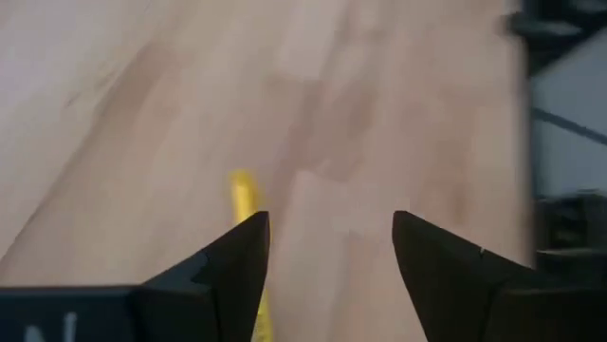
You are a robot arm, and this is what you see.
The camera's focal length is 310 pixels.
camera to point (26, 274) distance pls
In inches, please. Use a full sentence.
Looking through the camera, point (26, 274) is about 6.6 inches away.

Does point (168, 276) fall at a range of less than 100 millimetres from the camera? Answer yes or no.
yes

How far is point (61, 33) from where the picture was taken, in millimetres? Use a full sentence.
Seen from the camera, point (61, 33) lies at a depth of 225 millimetres.

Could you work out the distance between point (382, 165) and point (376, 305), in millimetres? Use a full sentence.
Point (382, 165) and point (376, 305) are 106 millimetres apart.

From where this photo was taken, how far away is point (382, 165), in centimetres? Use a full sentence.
Relative to the camera, point (382, 165) sits at a depth of 25.0 centimetres.

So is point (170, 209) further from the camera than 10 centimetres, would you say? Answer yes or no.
yes

